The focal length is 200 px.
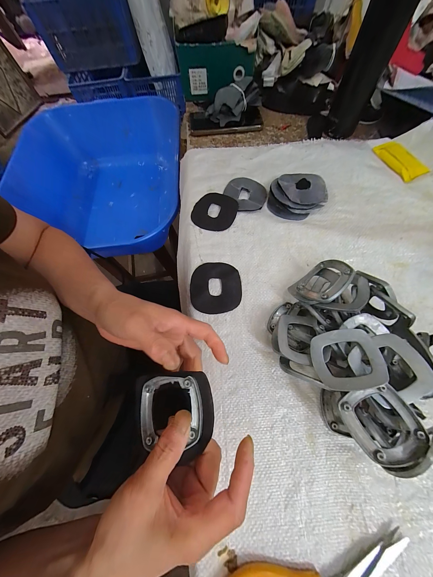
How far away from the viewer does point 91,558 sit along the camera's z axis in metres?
0.128

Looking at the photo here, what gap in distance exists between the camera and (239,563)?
184 millimetres

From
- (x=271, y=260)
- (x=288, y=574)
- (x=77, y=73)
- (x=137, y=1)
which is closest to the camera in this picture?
(x=288, y=574)

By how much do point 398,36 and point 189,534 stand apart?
2.201 feet

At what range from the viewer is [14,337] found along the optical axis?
0.170 metres

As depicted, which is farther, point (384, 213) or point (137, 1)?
point (137, 1)

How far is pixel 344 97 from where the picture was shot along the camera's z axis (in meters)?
0.393

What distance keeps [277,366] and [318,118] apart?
0.591 m

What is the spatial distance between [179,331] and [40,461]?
0.183m

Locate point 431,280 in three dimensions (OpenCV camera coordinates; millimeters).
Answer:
(315, -11, 289)

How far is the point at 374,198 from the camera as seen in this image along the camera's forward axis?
1.182 feet

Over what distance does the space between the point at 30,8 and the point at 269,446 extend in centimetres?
222.0

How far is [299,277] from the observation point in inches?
11.77

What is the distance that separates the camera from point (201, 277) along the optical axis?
0.987 ft

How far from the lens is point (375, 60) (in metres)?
0.341

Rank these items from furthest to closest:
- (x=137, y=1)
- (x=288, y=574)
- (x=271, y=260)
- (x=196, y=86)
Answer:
1. (x=137, y=1)
2. (x=196, y=86)
3. (x=271, y=260)
4. (x=288, y=574)

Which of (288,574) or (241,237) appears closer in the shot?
(288,574)

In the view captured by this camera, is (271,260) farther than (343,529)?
Yes

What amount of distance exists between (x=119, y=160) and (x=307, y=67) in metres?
0.679

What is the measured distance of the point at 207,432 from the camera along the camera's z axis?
0.569 feet

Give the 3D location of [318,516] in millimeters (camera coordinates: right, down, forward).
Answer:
(102, 228, 197)

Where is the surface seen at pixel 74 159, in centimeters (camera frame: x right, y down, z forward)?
(-53.5, -48.6, 74.6)

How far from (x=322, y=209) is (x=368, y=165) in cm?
15.9
